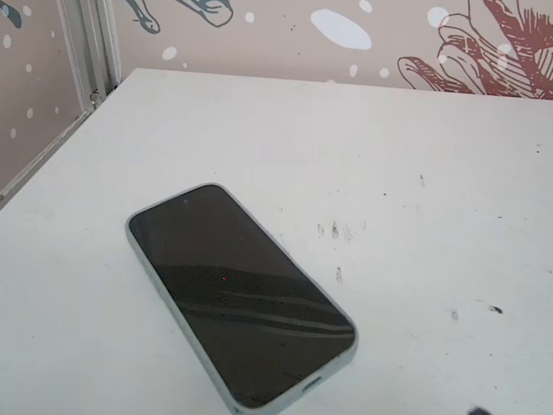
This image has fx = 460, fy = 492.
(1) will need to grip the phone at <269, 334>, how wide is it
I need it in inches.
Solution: Roughly 2.8 inches.
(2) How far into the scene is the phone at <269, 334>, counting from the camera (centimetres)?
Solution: Depth: 22.7 centimetres.
